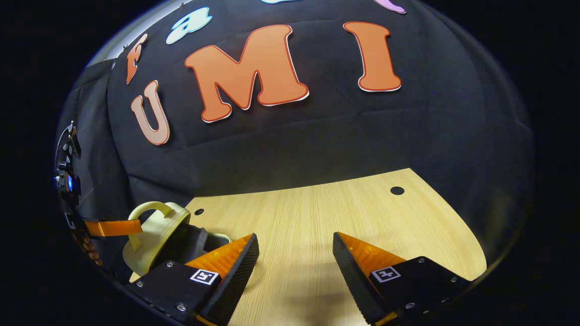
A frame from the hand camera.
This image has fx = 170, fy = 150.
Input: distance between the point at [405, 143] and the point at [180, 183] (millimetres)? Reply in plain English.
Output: The distance separating the point at [405, 143] and the point at [180, 183] is roughly 1012 millimetres.
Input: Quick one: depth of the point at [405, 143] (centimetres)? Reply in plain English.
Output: In camera coordinates, the point at [405, 143] has a depth of 50.5 centimetres.
